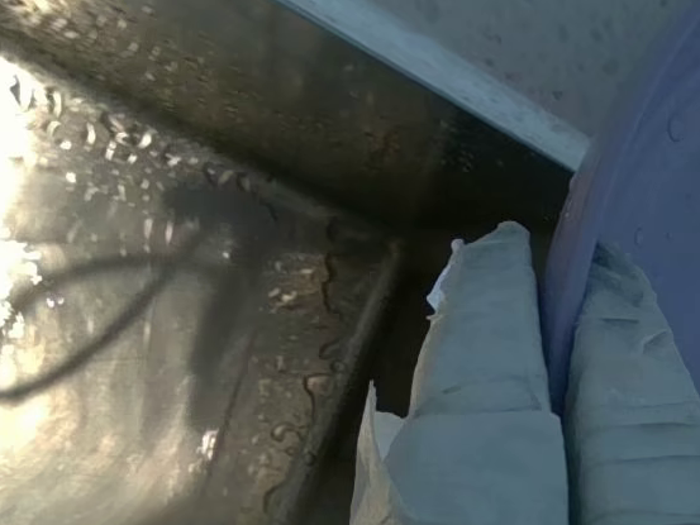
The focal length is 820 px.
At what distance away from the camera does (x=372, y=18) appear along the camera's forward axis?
0.635ft

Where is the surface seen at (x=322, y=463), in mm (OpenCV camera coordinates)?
(-14, 103, 415)

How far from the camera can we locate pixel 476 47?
200 mm

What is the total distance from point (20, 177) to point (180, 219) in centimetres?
6.8

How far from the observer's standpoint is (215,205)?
398mm

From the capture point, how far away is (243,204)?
401mm

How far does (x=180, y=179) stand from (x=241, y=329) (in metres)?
0.077

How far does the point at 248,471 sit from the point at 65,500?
84 millimetres

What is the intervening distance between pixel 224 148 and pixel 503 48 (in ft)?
0.682

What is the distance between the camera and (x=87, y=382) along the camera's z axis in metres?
0.390

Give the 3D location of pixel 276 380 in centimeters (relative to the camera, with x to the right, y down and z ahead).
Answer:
(-3.6, 6.0, 41.5)

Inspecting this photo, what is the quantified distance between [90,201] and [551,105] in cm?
24.4

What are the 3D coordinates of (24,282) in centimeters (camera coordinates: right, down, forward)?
(-14.1, 1.0, 37.8)

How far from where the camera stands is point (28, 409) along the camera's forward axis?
38.4cm

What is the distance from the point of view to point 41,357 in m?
0.383

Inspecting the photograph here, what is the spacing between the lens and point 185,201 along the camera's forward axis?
394 millimetres

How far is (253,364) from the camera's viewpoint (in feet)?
1.349
